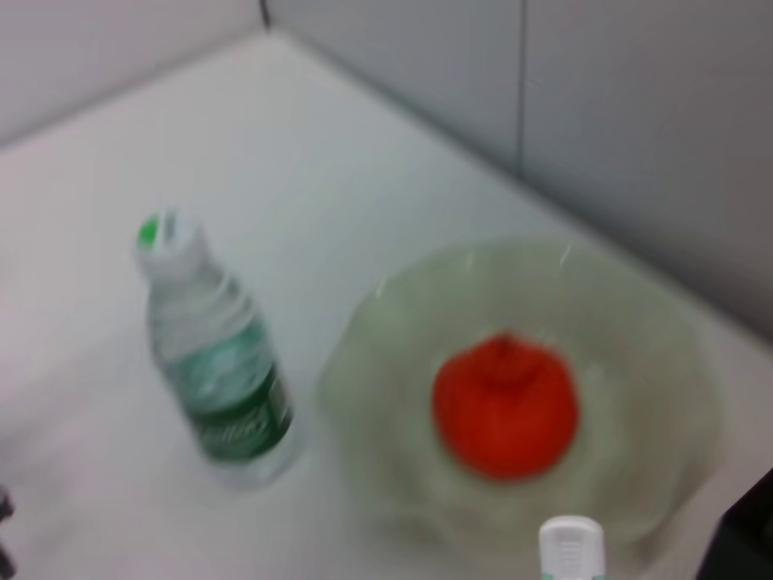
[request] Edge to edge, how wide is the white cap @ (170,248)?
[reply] 31 mm.
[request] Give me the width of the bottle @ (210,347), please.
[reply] 57 mm.
